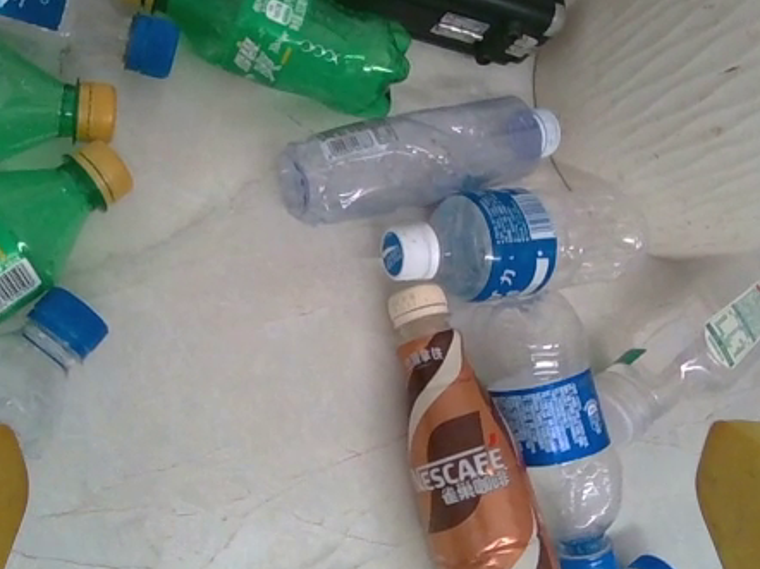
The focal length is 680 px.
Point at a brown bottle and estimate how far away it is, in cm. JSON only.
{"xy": [492, 547], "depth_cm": 31.3}
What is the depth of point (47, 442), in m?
0.28
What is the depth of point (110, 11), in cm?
33.6
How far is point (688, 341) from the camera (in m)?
0.41
